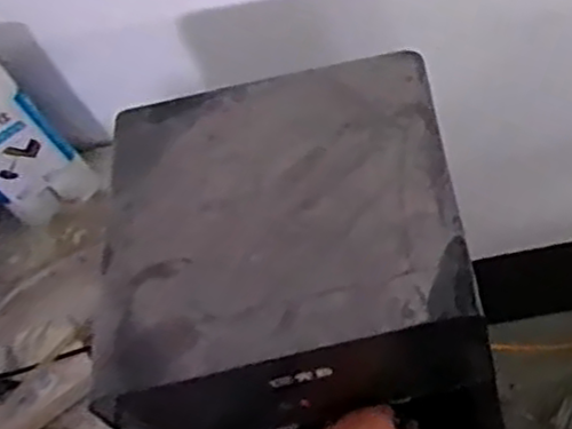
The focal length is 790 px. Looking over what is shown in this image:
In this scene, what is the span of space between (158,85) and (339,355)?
0.667 m

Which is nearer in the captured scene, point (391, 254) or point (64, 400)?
point (391, 254)

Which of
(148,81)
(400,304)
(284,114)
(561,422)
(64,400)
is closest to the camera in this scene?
(400,304)

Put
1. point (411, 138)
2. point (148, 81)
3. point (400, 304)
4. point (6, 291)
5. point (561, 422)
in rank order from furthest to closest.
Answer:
1. point (561, 422)
2. point (148, 81)
3. point (6, 291)
4. point (411, 138)
5. point (400, 304)

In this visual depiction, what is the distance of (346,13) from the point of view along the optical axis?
0.916 metres

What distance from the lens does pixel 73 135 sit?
120.9cm

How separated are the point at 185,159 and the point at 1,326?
370 mm

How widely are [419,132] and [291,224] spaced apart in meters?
0.138

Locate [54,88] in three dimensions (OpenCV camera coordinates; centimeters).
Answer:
(-29.3, -16.8, 112.1)

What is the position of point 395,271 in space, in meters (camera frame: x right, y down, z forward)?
(0.088, 0.046, 0.638)

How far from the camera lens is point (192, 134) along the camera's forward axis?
79.7 cm

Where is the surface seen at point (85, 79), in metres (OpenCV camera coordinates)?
(-0.259, -0.183, 1.131)

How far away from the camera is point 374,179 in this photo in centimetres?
68.8

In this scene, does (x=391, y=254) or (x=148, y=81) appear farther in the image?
(x=148, y=81)

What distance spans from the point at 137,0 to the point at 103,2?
0.124 feet

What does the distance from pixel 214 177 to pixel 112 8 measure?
0.366 metres

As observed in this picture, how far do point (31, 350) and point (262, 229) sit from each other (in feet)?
1.136

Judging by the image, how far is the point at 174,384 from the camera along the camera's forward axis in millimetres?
647

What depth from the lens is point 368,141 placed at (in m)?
0.714

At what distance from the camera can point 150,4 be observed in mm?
1015

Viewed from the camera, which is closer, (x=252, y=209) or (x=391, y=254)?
(x=391, y=254)

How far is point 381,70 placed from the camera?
751mm

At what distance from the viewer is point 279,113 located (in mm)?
774
